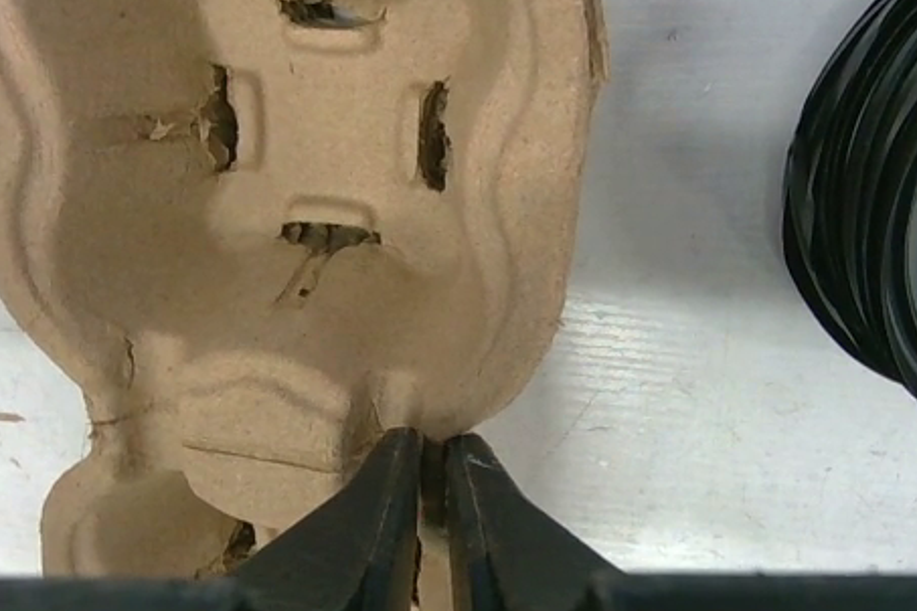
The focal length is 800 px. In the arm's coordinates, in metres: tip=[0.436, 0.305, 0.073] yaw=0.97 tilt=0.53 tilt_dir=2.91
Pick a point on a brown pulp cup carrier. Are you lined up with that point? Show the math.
Brown pulp cup carrier: at (276, 102)
Where the gripper would land: (429, 447)
Gap right in the image ~ -0.040 m
Gap up in the image ~ 0.059 m
Image right, in the arm's axes = (cos(yaw), sin(yaw)) = (cos(0.97), sin(0.97)) = (0.565, 0.825)
Image up, in the arm's axes = (-sin(yaw), cos(yaw)) = (-0.825, 0.565)
Move = gap right * image right + gap up * image up = -0.040 * (0.565, 0.825) + 0.059 * (-0.825, 0.565) = (-0.071, 0.000) m
Goal = tip + move = (0.436, 0.305) + (-0.071, 0.000) = (0.365, 0.305) m
Length of the move = sqrt((-0.071)**2 + 0.000**2) = 0.071 m
Lined up (within 0.02 m)? 0.071 >= 0.02, so no
